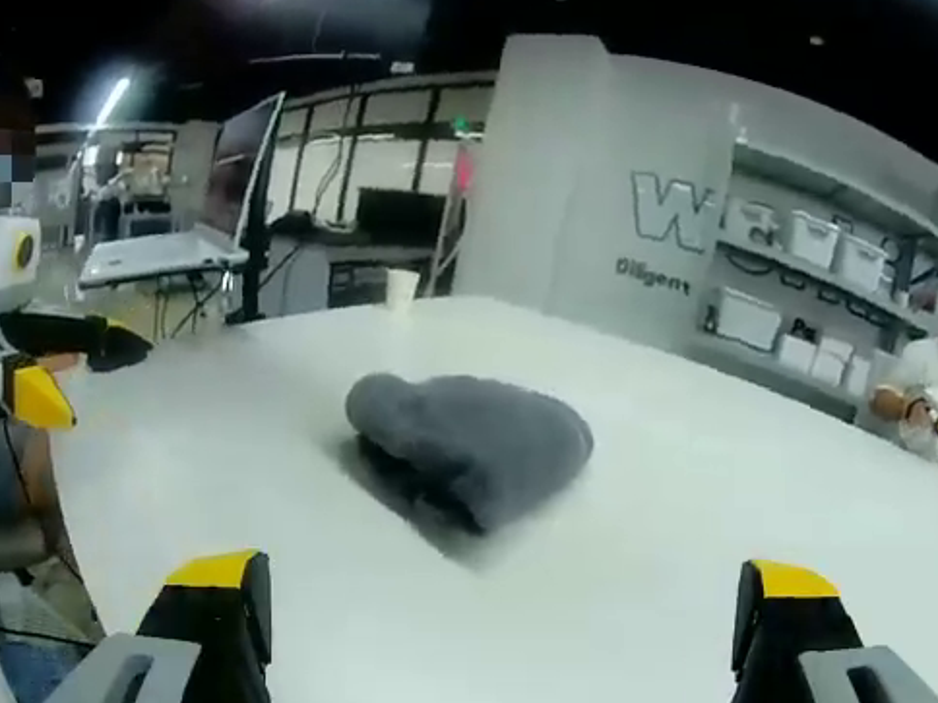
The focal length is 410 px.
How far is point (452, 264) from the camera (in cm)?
289.9
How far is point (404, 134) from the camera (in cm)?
342.2
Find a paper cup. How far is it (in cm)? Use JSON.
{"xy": [402, 281], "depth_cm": 86.1}
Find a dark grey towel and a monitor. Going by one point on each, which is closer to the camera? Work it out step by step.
Dark grey towel: pixel (479, 450), depth ~ 28.3 cm
Monitor: pixel (247, 136), depth ~ 48.1 cm
Depths: 28.3 < 48.1
Closer: dark grey towel
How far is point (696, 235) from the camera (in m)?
2.337
